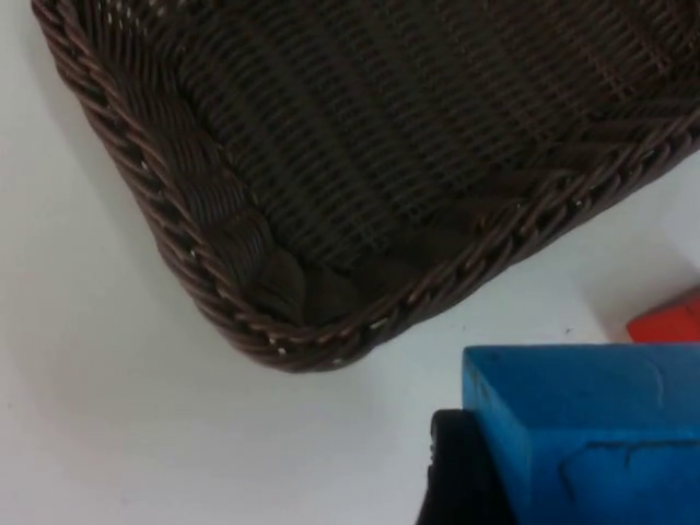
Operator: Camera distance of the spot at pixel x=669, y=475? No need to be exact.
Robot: 0.08 m
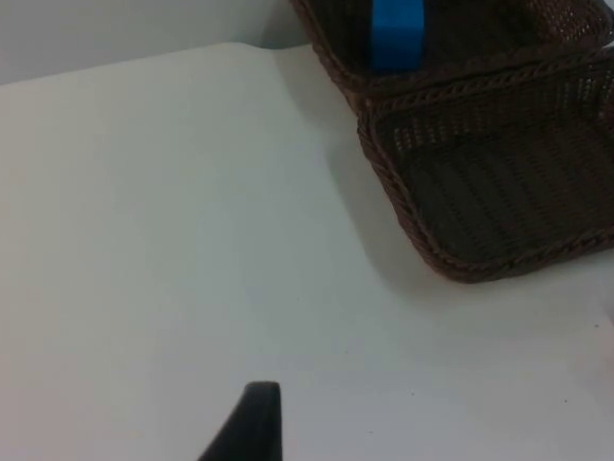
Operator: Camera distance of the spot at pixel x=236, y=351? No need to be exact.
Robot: 0.49 m
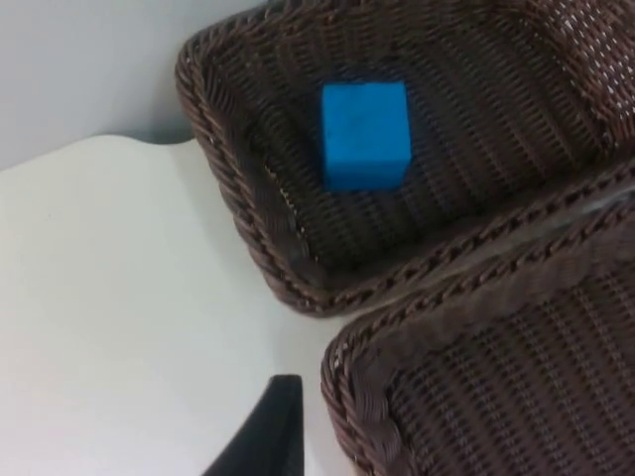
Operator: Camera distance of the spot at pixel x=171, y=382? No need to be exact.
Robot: 0.38 m
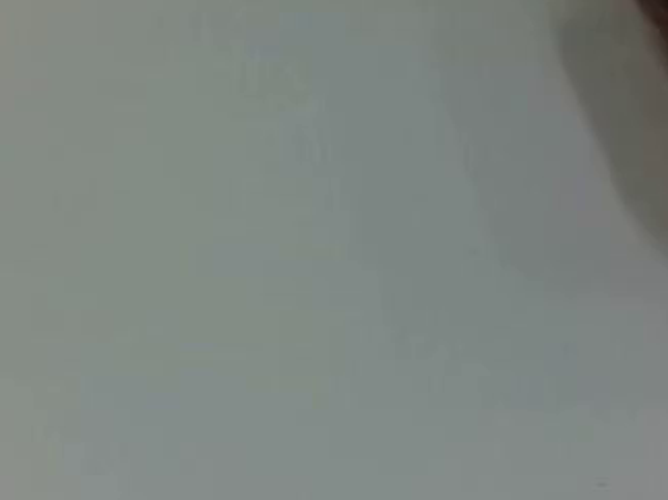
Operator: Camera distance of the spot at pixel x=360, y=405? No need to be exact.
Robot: 0.49 m
